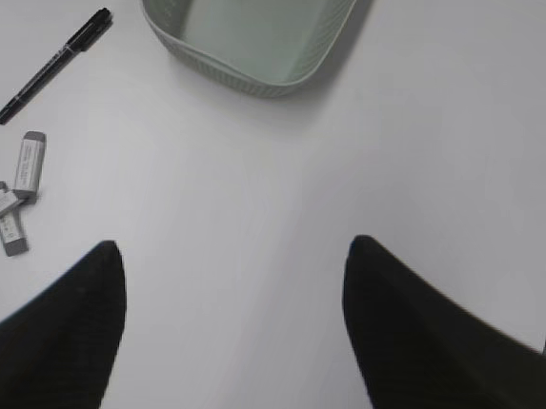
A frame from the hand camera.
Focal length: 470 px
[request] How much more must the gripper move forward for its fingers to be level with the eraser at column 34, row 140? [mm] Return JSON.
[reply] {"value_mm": 287}
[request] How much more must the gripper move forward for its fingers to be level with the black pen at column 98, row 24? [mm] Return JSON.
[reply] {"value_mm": 341}
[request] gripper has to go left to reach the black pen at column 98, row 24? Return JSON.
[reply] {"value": true}
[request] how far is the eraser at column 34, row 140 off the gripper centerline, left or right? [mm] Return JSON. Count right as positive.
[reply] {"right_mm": -170}
